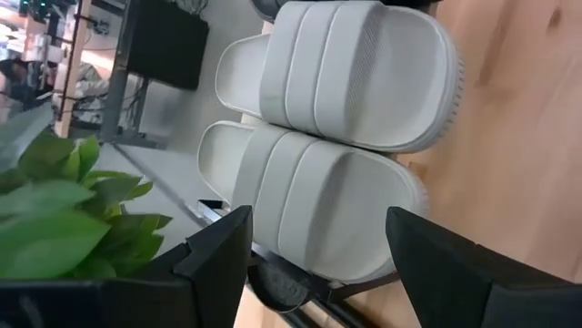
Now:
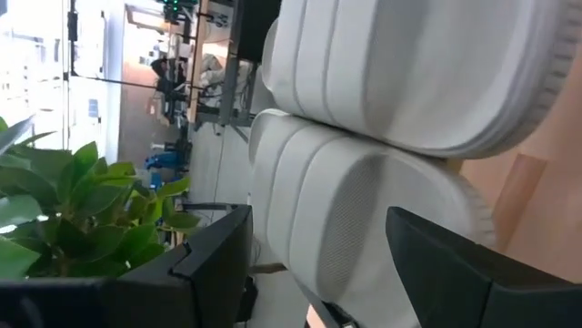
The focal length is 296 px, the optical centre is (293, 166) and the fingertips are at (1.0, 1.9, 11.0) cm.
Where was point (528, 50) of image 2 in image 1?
[446, 87]
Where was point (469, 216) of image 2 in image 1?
[419, 198]
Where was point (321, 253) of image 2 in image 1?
[310, 232]
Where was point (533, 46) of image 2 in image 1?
[448, 85]
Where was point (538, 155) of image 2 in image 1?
[422, 162]
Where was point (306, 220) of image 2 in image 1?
[296, 206]
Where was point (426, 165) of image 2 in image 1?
[385, 158]
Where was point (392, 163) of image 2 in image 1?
[358, 158]
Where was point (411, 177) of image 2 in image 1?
[375, 168]
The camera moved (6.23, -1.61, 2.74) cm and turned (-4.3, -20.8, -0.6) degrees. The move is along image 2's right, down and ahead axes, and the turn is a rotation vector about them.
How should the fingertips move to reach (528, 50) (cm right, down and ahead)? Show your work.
In image 1: (446, 87)
Lens distortion: small
Without the rotation = (446, 87) rotated by (4.3, 20.8, 0.6) degrees = (633, 34)
Shift in x = 633 - 528 = 105 px
Pixels from centre = 633 - 293 = 340 px
Depth = (focal length * move right - pixels from centre * move ahead) / shift = (296 * 6.23 - 340 * 2.74) / 105 = (1844.08 - 931.6) / 105 = 912.48 / 105 = 8.7 cm
Right of the camera = (x - centre x) * depth / focal length = (528 - 293) * 8.7 / 296 = 6.9 cm
Down from the camera = (y - centre y) * depth / focal length = (50 - 166) * 8.7 / 296 = -3.4 cm
From the fingertips = (right, down, depth) - fingertips = (6.9, -3.4, 8.7) - (1.0, 1.9, 11.0) = (5.9, -5.3, -2.3) cm
Is that point where the fingertips would close? no
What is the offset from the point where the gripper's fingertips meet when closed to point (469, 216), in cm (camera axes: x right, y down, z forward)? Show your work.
In image 1: (419, 198)
Lens distortion: small
Without the rotation = (419, 198) rotated by (4.3, 20.8, 0.6) degrees = (576, 183)
Shift in x = 576 - 469 = 107 px
Pixels from centre = 576 - 293 = 283 px
Depth = (focal length * move right - pixels from centre * move ahead) / shift = (296 * 6.23 - 283 * 2.74) / 107 = (1844.08 - 775.42) / 107 = 1068.66 / 107 = 10.0 cm
Right of the camera = (x - centre x) * depth / focal length = (469 - 293) * 10.0 / 296 = 5.9 cm
Down from the camera = (y - centre y) * depth / focal length = (216 - 166) * 10.0 / 296 = 1.7 cm
From the fingertips = (right, down, depth) - fingertips = (5.9, 1.7, 10.0) - (1.0, 1.9, 11.0) = (4.9, -0.2, -1.0) cm
Is that point where the fingertips would close? maybe
